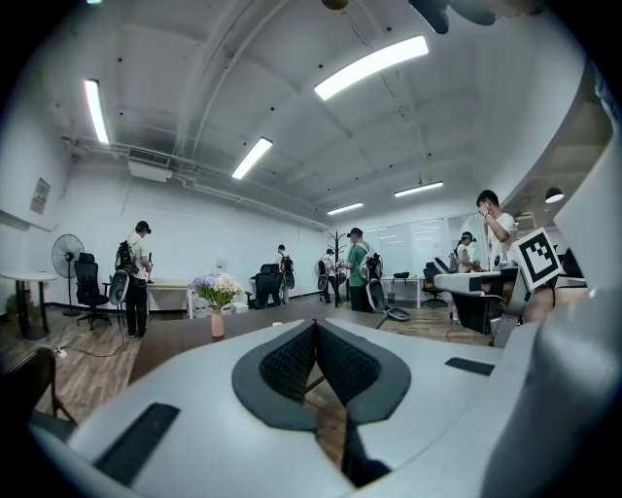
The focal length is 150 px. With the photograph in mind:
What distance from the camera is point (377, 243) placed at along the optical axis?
4.616 m

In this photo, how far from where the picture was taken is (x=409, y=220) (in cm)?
401.4

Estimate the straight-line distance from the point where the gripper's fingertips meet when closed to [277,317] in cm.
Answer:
89.8

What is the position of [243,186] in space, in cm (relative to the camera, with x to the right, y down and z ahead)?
(-184.9, -165.2, 357.5)

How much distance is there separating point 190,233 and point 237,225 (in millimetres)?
1144

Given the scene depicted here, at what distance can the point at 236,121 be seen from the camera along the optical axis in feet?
6.268

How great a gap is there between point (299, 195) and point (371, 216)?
8.492 ft

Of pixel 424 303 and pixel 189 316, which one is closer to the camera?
pixel 189 316

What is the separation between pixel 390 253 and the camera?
170.19 inches

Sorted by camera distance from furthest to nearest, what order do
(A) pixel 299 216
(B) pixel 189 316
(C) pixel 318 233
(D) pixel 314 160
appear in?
(C) pixel 318 233, (A) pixel 299 216, (D) pixel 314 160, (B) pixel 189 316

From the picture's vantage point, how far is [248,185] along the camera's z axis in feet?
12.072

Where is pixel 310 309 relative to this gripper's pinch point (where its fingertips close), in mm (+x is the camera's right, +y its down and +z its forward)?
(-21, 421, 958)

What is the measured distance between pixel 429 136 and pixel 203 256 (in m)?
5.501

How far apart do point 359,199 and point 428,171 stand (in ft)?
8.201

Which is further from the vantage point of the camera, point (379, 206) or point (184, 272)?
point (379, 206)

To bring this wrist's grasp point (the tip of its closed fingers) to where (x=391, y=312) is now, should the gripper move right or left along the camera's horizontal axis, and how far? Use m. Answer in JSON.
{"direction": "right", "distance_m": 1.580}

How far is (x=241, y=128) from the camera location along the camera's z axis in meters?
2.105

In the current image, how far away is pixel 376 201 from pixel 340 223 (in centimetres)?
156.1

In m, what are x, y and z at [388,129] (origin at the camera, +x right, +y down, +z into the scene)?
(1.488, -2.311, 2.231)

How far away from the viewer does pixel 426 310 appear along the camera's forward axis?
260.4 centimetres

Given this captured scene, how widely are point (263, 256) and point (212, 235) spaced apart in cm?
144.9

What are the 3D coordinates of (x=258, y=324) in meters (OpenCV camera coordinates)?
(-0.306, 0.435, 0.748)

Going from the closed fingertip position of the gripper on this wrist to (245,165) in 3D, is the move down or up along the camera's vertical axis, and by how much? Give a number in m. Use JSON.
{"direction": "up", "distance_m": 1.438}

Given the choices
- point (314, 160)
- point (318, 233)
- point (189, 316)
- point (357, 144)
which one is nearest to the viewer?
point (189, 316)

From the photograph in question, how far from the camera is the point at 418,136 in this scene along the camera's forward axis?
7.152 feet

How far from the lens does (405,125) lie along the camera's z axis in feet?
6.705

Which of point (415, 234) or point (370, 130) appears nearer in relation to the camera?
point (370, 130)
